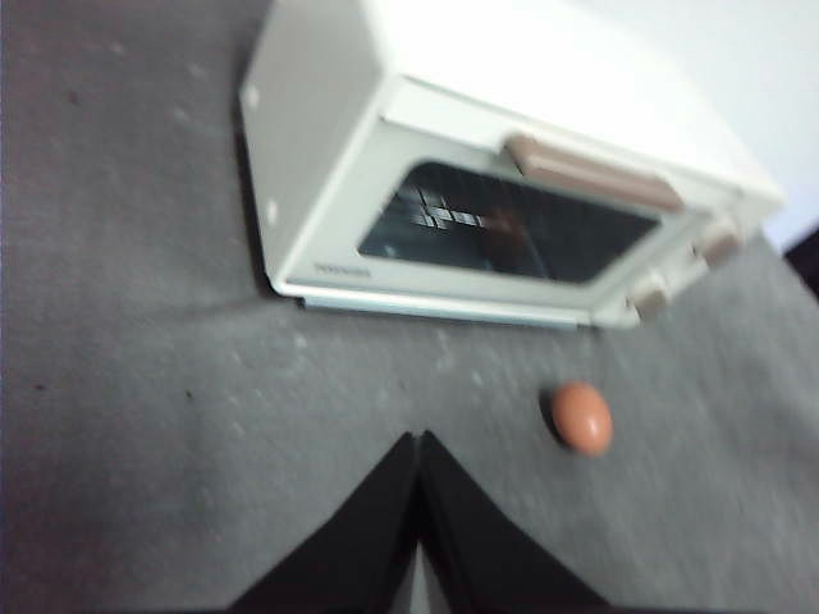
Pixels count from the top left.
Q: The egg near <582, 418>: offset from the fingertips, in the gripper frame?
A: right by 5.0 in / down by 6.8 in / forward by 11.6 in
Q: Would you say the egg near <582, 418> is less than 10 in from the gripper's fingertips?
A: no
